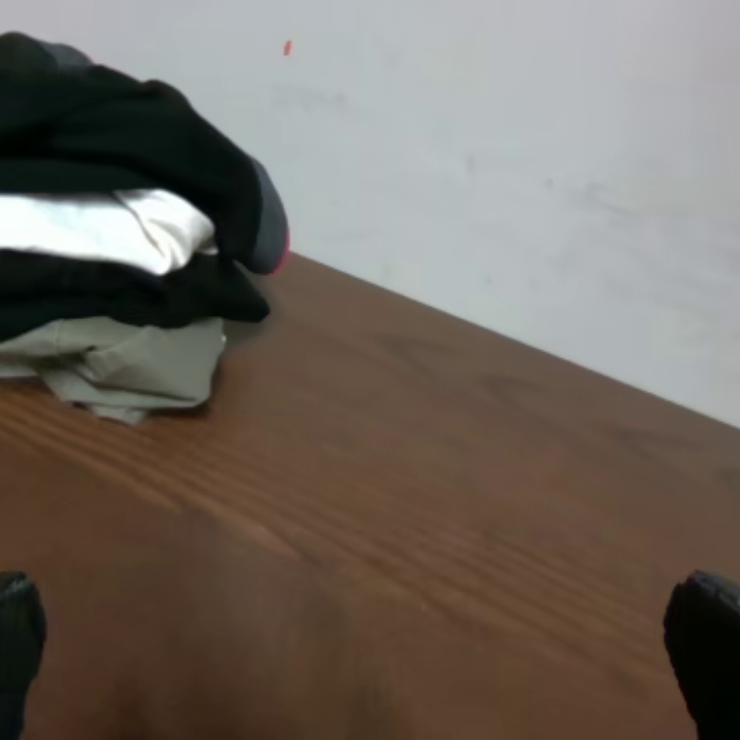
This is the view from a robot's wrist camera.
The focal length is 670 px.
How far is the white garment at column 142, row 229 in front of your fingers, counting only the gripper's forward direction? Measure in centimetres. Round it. 27 centimetres or so.
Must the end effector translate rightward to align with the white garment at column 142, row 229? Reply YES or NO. NO
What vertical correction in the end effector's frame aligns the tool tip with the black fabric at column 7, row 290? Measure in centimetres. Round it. Go 3 centimetres down.
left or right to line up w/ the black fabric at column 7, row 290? Should be left.
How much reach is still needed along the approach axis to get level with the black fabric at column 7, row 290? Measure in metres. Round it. Roughly 0.22 metres.
